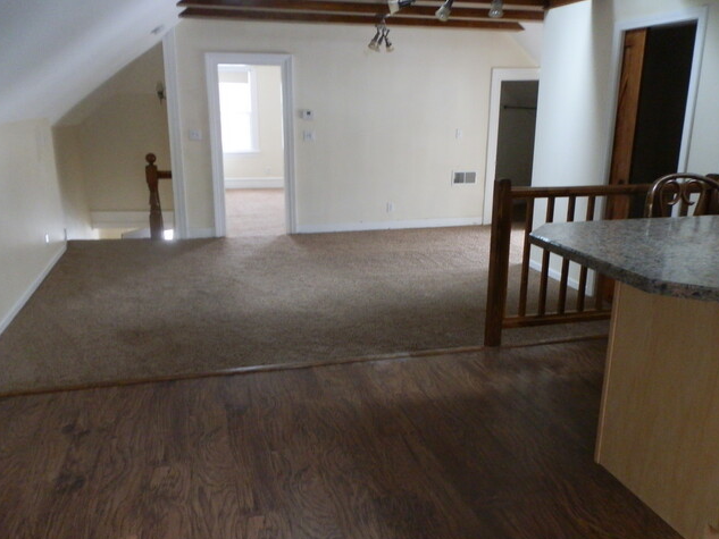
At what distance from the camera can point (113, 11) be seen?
326 cm

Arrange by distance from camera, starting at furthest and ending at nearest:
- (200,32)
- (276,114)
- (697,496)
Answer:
1. (276,114)
2. (200,32)
3. (697,496)

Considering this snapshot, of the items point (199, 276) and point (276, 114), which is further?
point (276, 114)

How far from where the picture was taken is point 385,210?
6.91 m

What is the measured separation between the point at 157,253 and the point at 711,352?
5055mm

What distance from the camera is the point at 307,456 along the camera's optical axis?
2330 millimetres

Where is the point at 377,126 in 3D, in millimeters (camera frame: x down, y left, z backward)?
(-1600, -203, -6644)

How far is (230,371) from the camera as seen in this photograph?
307 centimetres

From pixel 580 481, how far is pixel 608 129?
9.49 feet

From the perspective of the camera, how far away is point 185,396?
2815mm

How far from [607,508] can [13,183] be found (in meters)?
4.19

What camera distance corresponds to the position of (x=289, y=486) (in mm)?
2148

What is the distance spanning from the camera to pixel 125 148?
761 cm

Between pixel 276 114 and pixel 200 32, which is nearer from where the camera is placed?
pixel 200 32

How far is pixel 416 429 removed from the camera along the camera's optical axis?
2526 millimetres

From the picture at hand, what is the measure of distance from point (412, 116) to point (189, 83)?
2.43 m

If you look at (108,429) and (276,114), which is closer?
(108,429)

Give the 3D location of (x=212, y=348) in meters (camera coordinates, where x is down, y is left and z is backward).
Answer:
(0.46, 0.85, -3.47)

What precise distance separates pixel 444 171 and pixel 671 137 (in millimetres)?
2828

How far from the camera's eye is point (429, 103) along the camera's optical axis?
6722 mm

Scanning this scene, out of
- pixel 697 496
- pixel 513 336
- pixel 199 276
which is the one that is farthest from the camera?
pixel 199 276

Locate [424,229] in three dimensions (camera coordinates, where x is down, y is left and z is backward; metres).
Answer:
(-0.46, -0.76, -6.95)

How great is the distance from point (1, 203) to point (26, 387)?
1.54 metres
